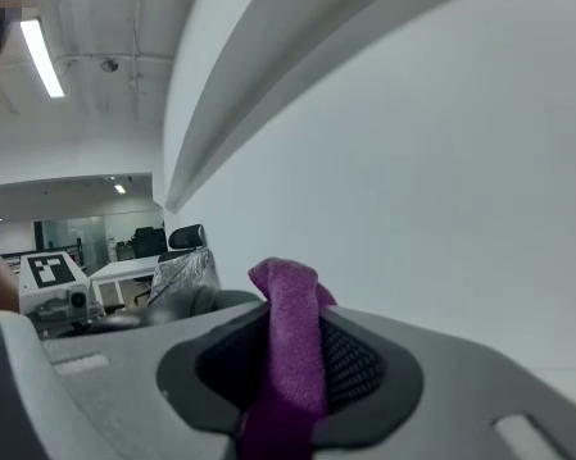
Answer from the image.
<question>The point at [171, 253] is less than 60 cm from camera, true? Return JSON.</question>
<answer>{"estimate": false}</answer>
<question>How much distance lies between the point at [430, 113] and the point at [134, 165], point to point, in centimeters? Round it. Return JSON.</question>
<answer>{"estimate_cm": 359}</answer>
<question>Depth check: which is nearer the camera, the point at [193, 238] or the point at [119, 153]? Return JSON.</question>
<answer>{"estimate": "point at [193, 238]"}</answer>
